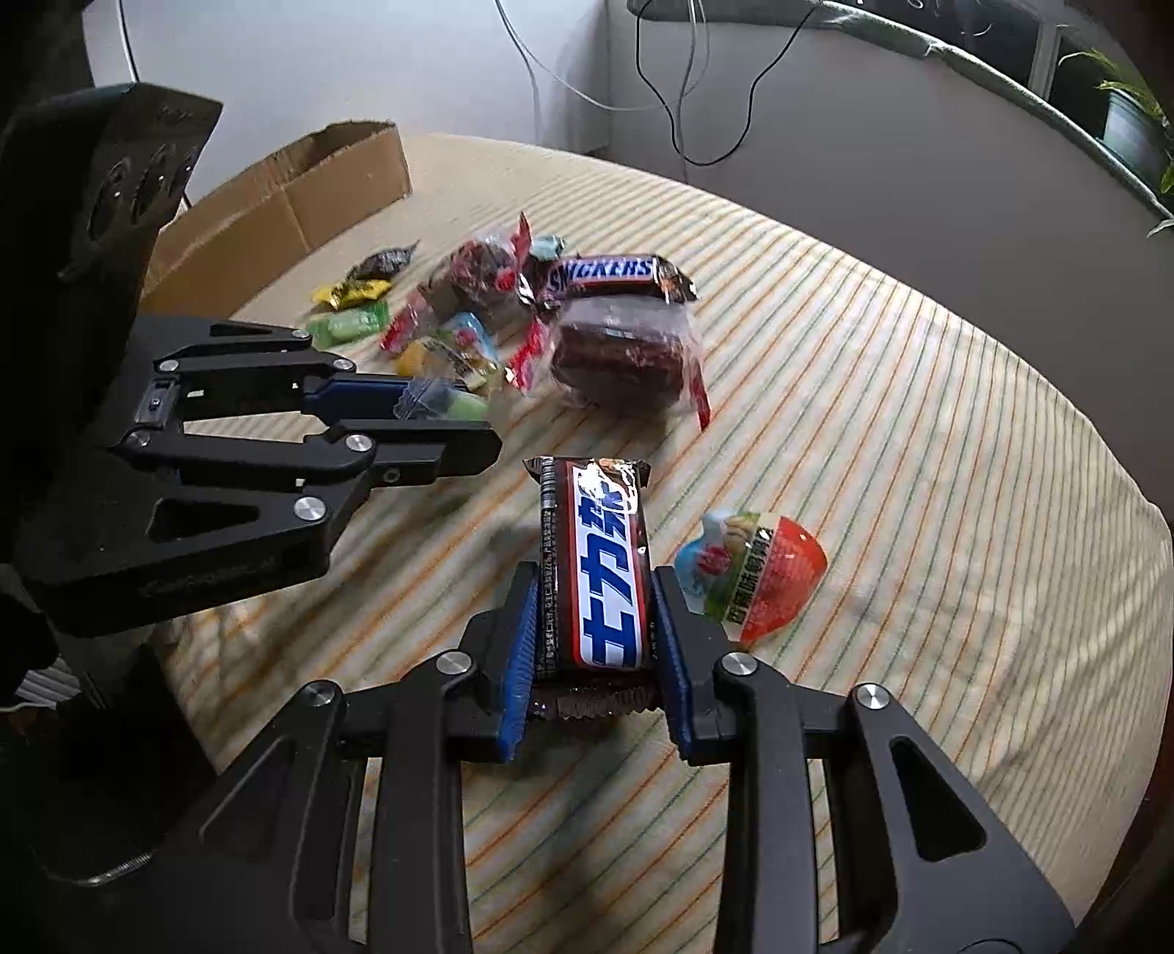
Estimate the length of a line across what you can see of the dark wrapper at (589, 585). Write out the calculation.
Real size ≈ 2.7 cm
Endpoints: (542, 587), (650, 584)
Size in pixels = √((650 − 542)² + (587 − 584)²) = 108 px
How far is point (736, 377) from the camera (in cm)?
18.0
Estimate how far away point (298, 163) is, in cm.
30.8
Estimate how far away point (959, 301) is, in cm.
41.8
